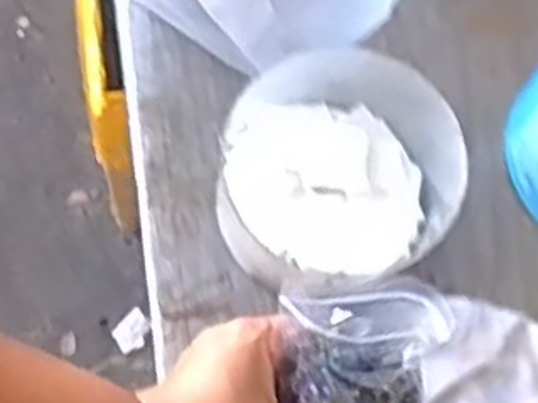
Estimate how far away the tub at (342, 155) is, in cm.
52.8
